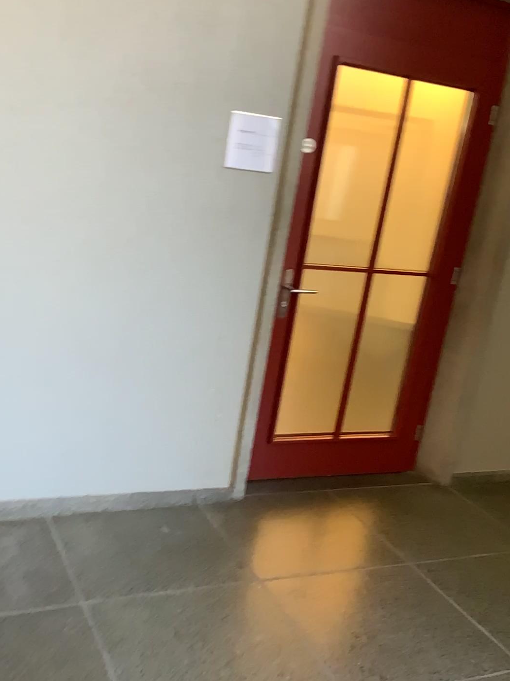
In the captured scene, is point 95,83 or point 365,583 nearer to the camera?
point 95,83

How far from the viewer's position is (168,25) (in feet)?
9.44

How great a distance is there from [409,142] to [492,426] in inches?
64.2

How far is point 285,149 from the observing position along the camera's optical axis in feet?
10.6

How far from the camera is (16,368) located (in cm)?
300

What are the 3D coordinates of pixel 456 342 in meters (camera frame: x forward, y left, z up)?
(4.00, -1.03, -0.01)

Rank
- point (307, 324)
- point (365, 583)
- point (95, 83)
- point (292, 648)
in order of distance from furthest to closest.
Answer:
point (307, 324), point (365, 583), point (95, 83), point (292, 648)

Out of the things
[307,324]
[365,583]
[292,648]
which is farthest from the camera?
[307,324]

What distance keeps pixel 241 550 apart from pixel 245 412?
0.64 m

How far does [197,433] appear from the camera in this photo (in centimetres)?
346

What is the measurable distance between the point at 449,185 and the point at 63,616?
8.72 ft

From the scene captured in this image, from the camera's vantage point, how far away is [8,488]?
312cm

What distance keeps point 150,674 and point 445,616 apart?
1.20m

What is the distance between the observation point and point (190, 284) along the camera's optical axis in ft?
10.6

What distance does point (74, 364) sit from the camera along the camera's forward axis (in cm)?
310

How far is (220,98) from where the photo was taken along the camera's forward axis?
3.05 metres

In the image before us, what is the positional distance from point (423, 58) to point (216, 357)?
1.65 m

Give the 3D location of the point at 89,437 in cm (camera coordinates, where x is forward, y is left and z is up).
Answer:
(322, 70, -41)

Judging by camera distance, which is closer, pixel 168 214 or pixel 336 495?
pixel 168 214

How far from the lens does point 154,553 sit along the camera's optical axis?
3.04 metres

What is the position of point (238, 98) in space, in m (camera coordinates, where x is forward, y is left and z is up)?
(3.08, 0.07, 0.95)

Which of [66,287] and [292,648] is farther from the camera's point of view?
[66,287]

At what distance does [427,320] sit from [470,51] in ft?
4.25
